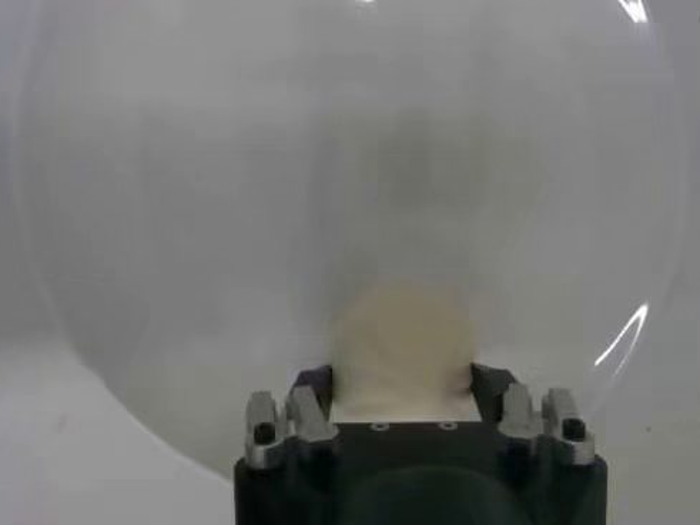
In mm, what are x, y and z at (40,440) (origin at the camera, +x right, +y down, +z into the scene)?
(-140, 81, 219)

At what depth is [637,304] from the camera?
10.54 inches

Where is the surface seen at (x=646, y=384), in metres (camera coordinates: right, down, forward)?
(0.183, 0.075, 0.275)

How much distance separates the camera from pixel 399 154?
0.237m

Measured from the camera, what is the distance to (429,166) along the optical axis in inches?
9.45

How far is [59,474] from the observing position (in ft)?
0.727

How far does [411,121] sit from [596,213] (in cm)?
11.9

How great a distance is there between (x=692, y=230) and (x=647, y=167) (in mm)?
52

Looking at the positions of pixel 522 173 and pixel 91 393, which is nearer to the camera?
pixel 91 393

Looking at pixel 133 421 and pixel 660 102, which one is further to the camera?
pixel 660 102

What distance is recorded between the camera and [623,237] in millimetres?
263

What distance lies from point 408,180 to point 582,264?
113 mm

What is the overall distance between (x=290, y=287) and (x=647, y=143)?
0.219 m

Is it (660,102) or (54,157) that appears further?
(660,102)

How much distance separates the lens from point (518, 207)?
25.0 centimetres

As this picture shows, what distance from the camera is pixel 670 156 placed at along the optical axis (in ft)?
0.865

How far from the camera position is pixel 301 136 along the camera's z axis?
8.98 inches

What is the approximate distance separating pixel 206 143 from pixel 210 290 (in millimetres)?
68

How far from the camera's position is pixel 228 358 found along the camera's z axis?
9.05 inches

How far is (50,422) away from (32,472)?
0.079ft

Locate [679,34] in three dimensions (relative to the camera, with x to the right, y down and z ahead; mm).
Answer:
(193, -133, 263)
